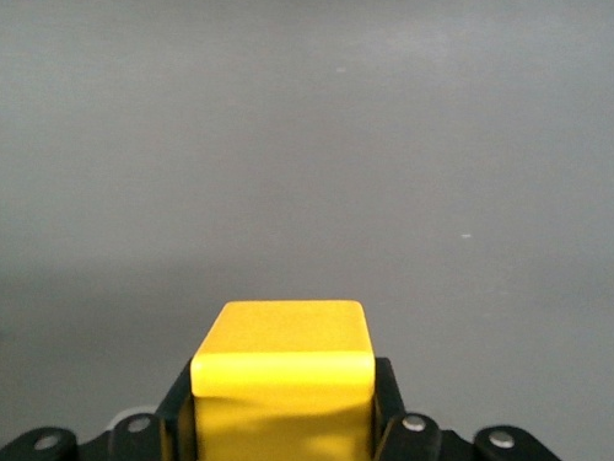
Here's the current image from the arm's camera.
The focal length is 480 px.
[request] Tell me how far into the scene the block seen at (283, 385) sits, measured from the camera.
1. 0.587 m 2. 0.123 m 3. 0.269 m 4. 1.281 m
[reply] 2. 0.123 m
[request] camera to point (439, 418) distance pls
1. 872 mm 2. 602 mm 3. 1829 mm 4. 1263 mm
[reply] 2. 602 mm
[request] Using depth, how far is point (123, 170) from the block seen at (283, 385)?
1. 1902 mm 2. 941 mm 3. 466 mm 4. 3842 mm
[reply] 3. 466 mm
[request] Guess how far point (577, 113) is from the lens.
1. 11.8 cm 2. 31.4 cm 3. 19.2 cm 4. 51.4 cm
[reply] 4. 51.4 cm
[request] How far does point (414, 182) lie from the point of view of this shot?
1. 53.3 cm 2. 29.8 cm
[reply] 1. 53.3 cm
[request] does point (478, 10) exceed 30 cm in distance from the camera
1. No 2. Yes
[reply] 2. Yes
